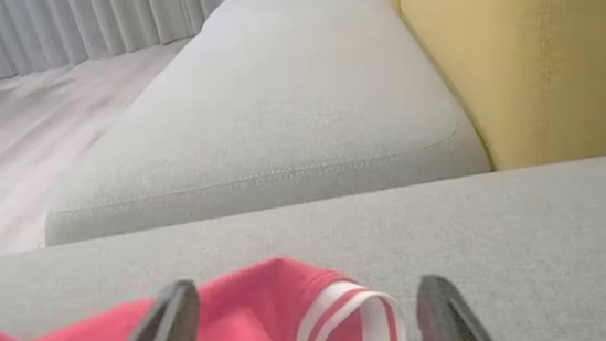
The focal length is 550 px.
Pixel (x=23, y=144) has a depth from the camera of 90.0 inches.
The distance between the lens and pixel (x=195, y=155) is 26.7 inches.
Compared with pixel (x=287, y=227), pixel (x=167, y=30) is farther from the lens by 133.7 inches.
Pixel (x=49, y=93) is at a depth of 123.8 inches.
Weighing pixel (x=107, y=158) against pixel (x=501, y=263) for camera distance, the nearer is pixel (x=501, y=263).
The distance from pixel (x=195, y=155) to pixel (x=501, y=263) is 17.6 inches.
